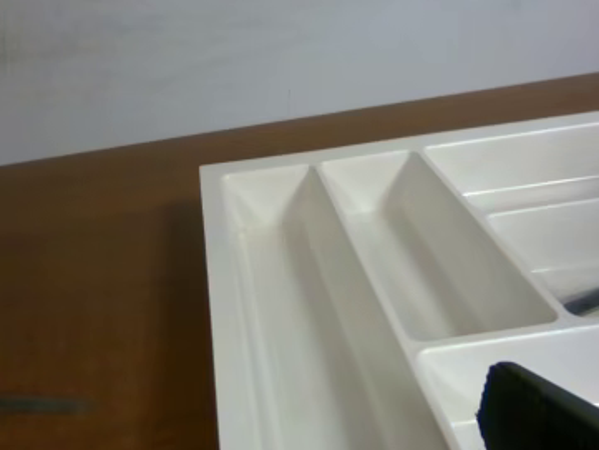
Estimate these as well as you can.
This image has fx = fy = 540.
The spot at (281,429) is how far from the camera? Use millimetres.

284 millimetres.

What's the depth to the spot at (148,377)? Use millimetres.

312 millimetres.

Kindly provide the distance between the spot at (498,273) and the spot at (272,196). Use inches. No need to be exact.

7 inches.

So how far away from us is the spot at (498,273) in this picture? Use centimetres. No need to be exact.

33 centimetres.

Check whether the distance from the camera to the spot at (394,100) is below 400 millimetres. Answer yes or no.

No.

